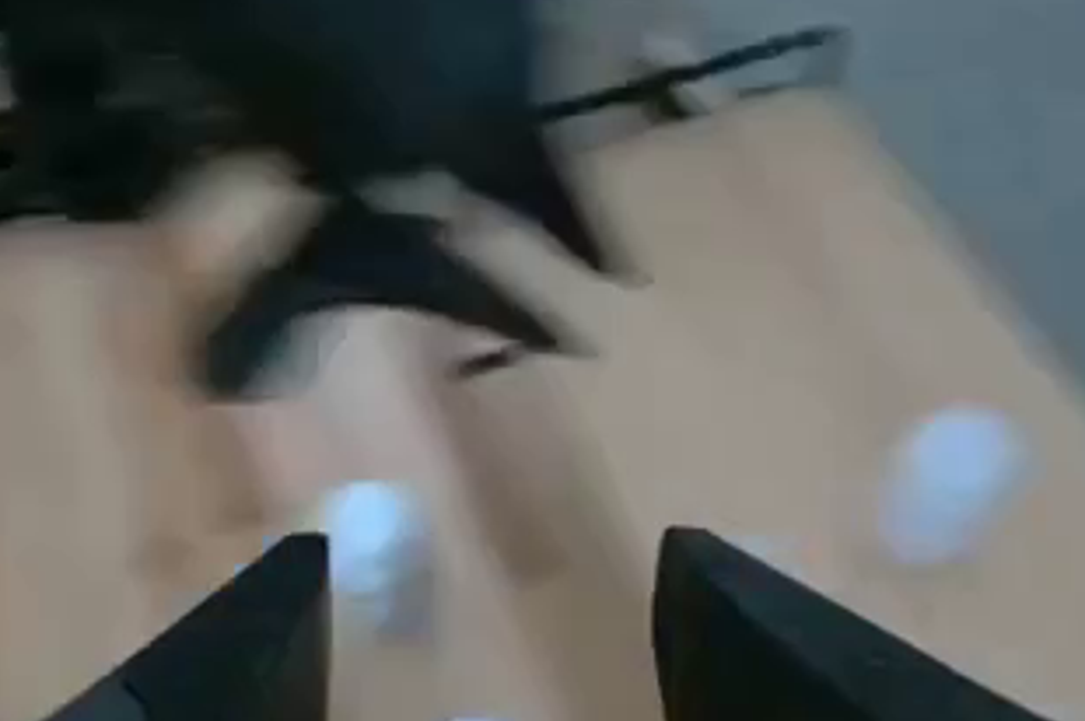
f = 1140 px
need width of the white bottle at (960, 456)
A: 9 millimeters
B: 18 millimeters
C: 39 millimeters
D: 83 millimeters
C: 39 millimeters
